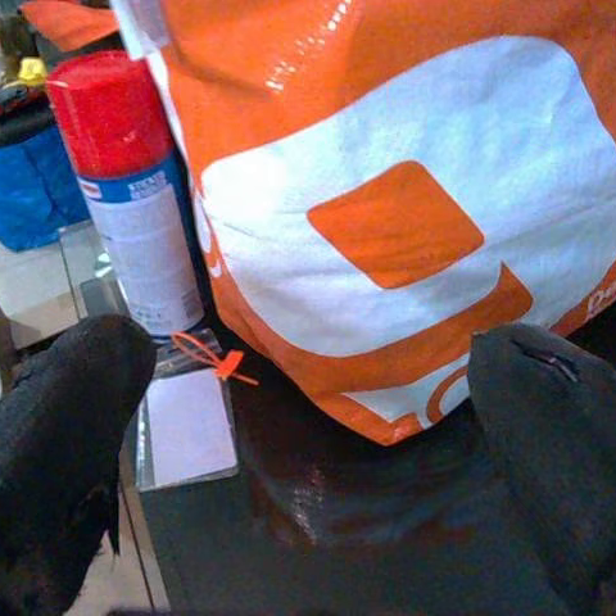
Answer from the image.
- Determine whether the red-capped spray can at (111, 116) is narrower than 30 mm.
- No
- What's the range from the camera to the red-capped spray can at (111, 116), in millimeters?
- Roughly 276 mm
